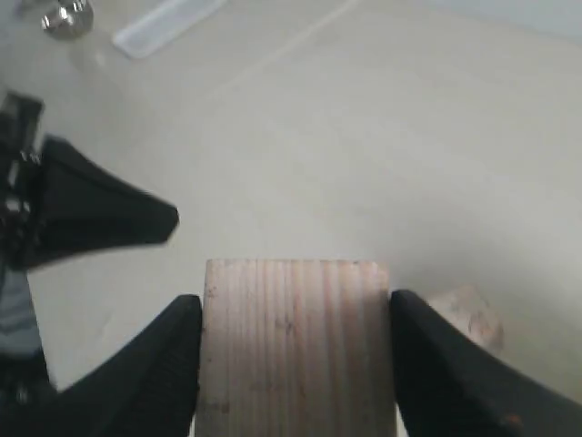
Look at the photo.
Input: Find a metal knob and give the pixel. Answer 'null' if you can't see it.
Output: (66, 16)
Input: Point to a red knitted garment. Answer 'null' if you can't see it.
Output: null
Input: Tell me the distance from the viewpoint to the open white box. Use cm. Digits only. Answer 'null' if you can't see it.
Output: null
